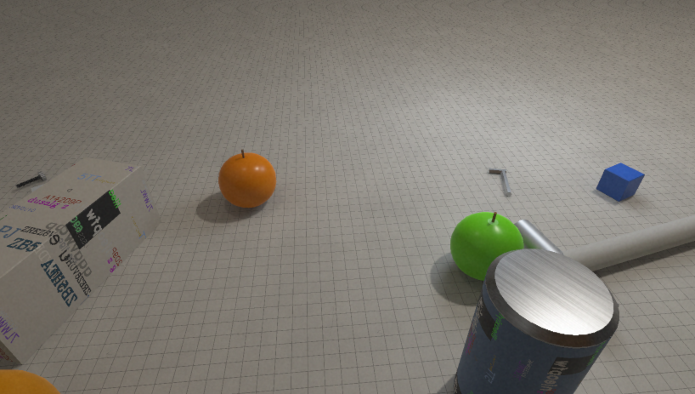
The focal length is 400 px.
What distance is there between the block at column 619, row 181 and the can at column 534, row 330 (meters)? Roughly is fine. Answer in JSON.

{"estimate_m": 0.36}

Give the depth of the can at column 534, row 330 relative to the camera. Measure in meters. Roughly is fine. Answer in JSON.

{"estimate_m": 0.19}

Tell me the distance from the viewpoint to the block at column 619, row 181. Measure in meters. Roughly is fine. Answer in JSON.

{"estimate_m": 0.46}

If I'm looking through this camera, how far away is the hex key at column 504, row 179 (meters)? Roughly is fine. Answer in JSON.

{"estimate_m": 0.50}

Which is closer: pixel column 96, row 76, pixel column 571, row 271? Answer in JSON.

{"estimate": "pixel column 571, row 271"}

